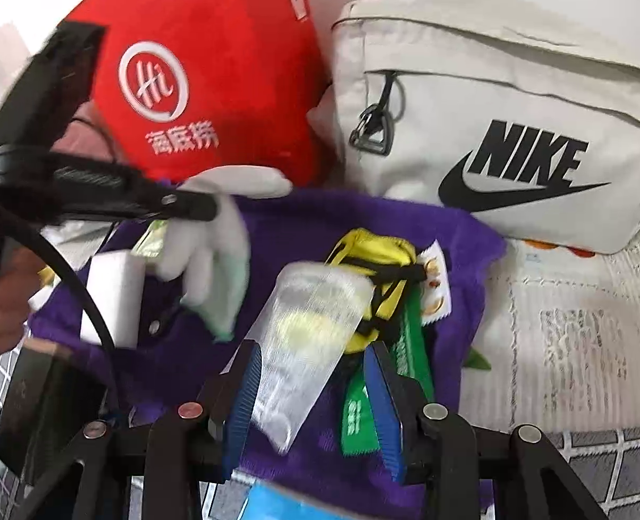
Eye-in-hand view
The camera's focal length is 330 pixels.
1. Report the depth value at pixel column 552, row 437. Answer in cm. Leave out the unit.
13.5
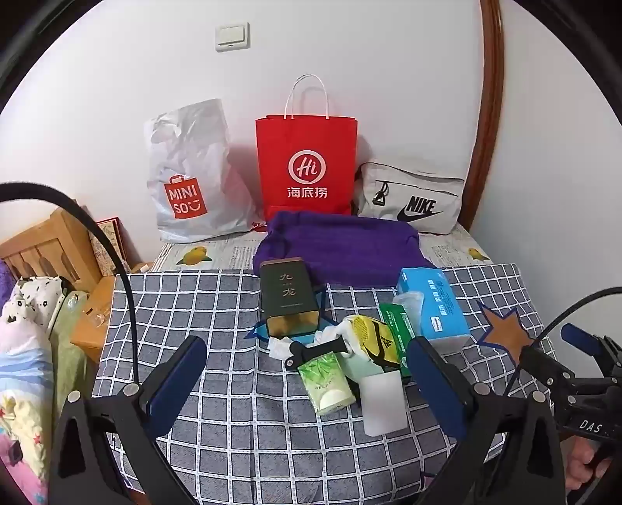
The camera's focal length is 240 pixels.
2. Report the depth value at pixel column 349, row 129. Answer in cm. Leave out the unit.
45.9
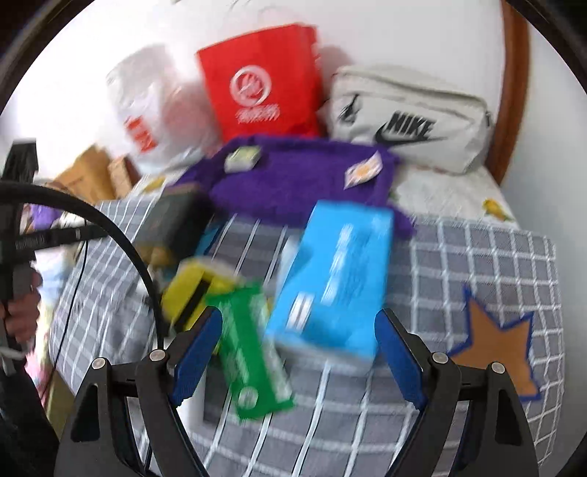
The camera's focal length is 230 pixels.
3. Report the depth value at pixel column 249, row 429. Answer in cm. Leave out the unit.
16.0
